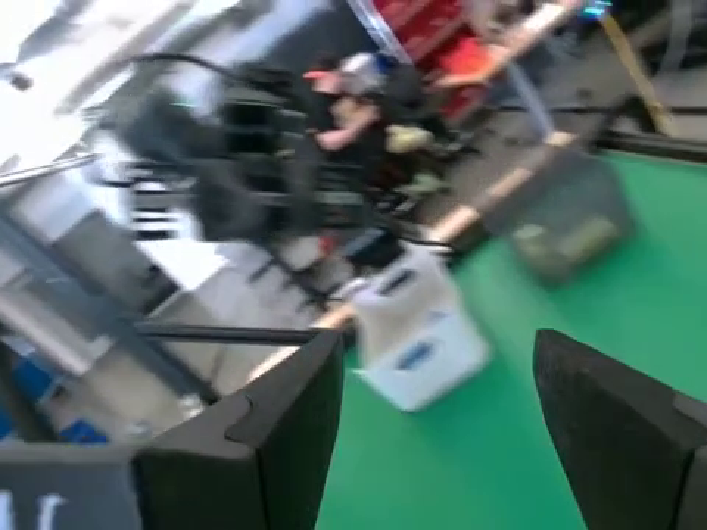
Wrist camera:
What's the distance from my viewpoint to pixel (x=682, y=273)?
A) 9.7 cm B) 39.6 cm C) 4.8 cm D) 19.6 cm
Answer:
B)
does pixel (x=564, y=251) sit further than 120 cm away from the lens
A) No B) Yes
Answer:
A)
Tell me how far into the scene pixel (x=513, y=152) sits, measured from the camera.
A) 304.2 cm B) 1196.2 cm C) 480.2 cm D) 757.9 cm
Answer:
A)
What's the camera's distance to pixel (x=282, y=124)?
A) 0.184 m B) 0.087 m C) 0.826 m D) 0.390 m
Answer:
D)
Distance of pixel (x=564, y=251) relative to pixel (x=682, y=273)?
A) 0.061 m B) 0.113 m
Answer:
B)
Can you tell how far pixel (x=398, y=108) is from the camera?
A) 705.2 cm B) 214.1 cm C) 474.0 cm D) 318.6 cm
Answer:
D)
